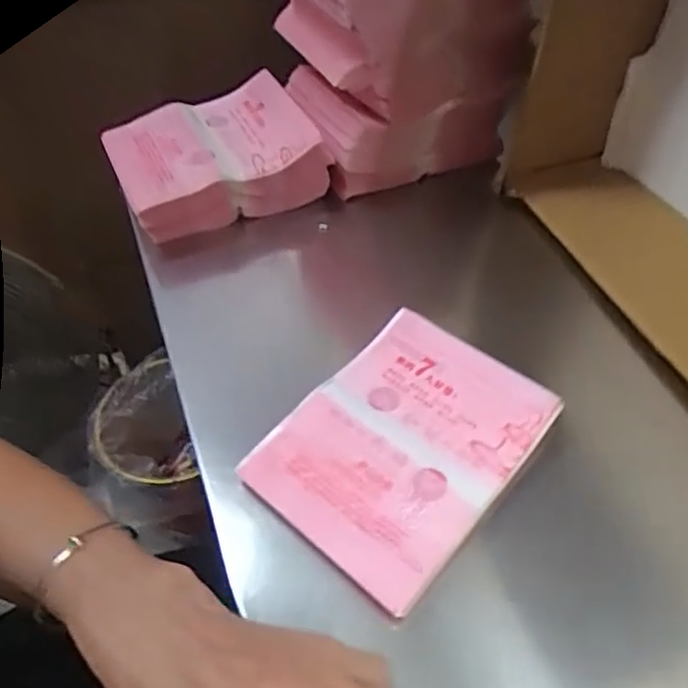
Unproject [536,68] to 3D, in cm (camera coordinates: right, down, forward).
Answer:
(16.7, -23.9, 54.5)

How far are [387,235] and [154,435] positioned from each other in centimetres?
60.7

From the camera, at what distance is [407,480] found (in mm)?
360

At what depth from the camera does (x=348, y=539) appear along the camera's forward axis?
0.35m

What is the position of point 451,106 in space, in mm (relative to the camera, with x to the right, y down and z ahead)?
(90, -199, 525)

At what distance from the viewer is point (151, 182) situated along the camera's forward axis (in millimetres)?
496

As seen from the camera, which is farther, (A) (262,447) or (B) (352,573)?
(A) (262,447)

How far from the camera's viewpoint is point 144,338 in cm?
99.8

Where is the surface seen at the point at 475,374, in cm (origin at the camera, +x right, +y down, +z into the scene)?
(8.4, 2.0, 40.2)

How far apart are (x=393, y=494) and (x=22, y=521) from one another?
200mm

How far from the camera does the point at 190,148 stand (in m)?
0.51

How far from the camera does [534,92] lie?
59.1 cm

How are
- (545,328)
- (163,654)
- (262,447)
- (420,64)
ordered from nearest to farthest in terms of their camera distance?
(163,654) → (262,447) → (420,64) → (545,328)

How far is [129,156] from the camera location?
0.52 meters

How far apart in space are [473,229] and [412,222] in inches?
2.12

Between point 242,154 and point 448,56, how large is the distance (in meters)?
0.18

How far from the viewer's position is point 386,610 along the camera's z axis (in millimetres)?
323

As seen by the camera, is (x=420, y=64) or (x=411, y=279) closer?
(x=420, y=64)

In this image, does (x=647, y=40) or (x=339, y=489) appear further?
(x=647, y=40)

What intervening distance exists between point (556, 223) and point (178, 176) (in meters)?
0.31

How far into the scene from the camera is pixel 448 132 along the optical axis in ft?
1.86

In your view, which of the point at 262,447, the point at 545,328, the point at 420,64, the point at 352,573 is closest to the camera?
the point at 352,573

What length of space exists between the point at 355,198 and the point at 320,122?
0.07 metres
